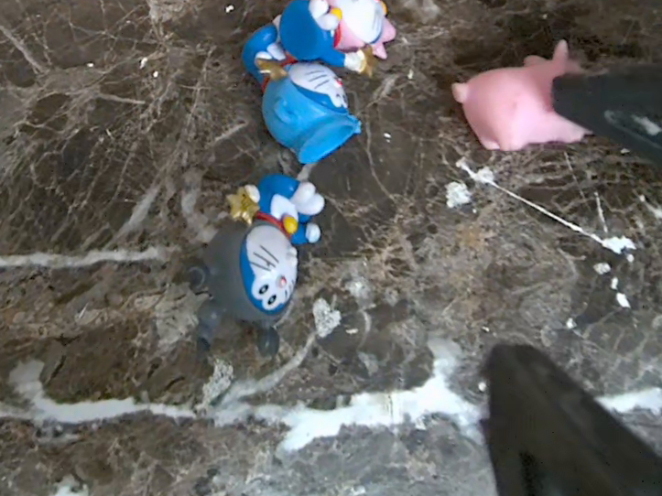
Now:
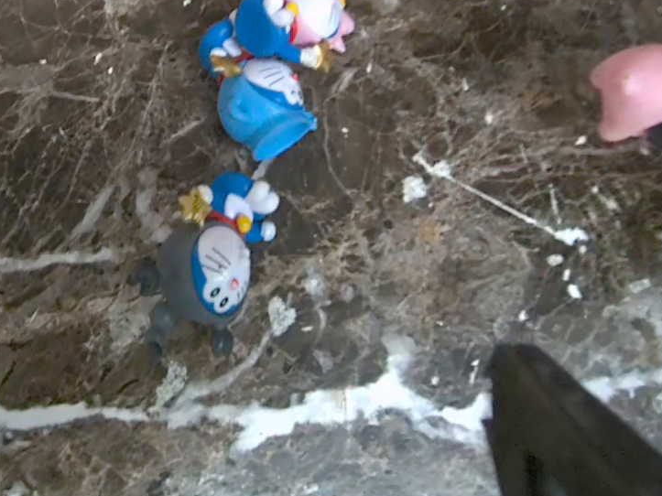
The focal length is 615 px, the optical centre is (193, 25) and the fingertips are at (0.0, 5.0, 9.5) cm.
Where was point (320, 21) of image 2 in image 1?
[363, 26]
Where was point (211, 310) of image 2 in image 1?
[259, 307]
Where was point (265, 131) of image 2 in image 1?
[309, 133]
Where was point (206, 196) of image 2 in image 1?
[253, 195]
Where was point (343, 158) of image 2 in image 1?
[386, 163]
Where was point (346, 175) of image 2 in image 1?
[389, 180]
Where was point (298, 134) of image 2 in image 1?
[342, 137]
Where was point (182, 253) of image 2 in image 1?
[230, 250]
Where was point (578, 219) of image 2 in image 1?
[625, 228]
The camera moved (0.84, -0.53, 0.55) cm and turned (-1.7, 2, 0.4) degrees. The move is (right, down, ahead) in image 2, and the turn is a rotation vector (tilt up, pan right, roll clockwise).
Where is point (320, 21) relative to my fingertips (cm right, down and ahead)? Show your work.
In image 1: (363, 26)
Lens distortion: small
Corrected for the turn = (363, 26) rotated by (1.7, -2, -0.4) degrees = (340, 7)
Shift in x = 340 - 320 = 20 px
Pixels from centre = 340 - 193 = 147 px
Depth = (focal length · move right - pixels from centre · move ahead) / shift = (615 · 0.84 - 147 · 0.55) / 20 = (516.6 - 80.85) / 20 = 435.75 / 20 = 21.8 cm
Right of the camera = (x - centre x) · depth / focal length = (320 - 193) · 21.8 / 615 = 4.5 cm
Down from the camera = (y - centre y) · depth / focal length = (21 - 25) · 21.8 / 615 = -0.1 cm
Offset = (right, down, depth) - fingertips = (4.5, -0.1, 21.8) - (0.0, 5.0, 9.5) = (4.5, -5.1, 12.3) cm
Between the fingers? no
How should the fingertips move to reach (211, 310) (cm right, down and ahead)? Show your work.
In image 1: (259, 307)
Lens distortion: small
Corrected for the turn = (259, 307) rotated by (1.7, -2, -0.4) degrees = (239, 284)
Shift in x = 239 - 211 = 28 px
Pixels from centre = 239 - 193 = 46 px
Depth = (focal length · move right - pixels from centre · move ahead) / shift = (615 · 0.84 - 46 · 0.55) / 28 = (516.6 - 25.3) / 28 = 491.3 / 28 = 17.5 cm
Right of the camera ≈ 0.5 cm
Down from the camera ≈ 7.6 cm
Offset = (right, down, depth) - fingertips = (0.5, 7.6, 17.5) - (0.0, 5.0, 9.5) = (0.5, 2.6, 8.0) cm
Between the fingers? no
